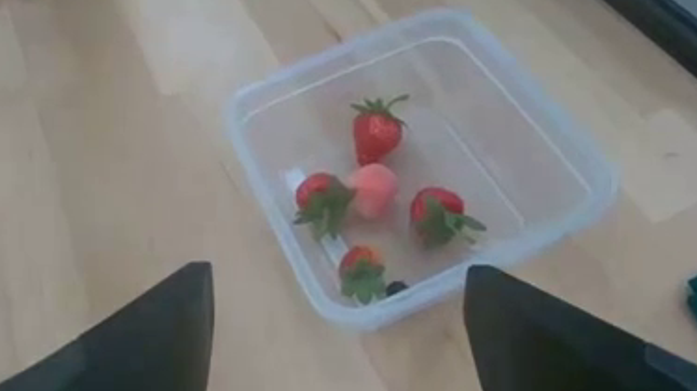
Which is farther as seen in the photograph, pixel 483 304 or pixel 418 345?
pixel 418 345

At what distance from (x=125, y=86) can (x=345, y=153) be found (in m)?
0.189

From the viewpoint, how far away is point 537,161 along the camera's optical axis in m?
0.359

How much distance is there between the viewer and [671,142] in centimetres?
40.2

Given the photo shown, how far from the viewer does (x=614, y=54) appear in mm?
446

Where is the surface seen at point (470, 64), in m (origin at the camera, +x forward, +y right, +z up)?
(0.388, 0.075, 0.082)

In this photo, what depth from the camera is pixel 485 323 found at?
0.101m

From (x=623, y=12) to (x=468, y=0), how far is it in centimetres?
11.1

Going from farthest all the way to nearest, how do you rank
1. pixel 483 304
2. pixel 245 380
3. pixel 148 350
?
pixel 245 380
pixel 483 304
pixel 148 350

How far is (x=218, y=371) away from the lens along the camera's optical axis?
33.6cm

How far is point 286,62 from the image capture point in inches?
18.29

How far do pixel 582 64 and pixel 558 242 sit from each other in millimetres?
148

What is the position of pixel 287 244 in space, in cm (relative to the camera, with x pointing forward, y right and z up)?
(30.5, -3.1, -2.5)

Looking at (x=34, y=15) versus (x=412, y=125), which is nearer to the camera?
(x=412, y=125)

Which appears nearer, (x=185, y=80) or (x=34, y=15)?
(x=185, y=80)

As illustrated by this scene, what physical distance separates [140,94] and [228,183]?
118mm

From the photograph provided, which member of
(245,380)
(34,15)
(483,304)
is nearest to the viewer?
(483,304)

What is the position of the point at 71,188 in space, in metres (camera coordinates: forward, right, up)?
(0.412, -0.197, 0.005)

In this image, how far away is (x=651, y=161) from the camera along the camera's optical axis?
39.6cm

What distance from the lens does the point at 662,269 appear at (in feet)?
1.169

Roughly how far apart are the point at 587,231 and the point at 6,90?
0.445 m

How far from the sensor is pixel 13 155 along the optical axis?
43.1 cm

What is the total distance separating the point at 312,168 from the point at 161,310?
329 mm
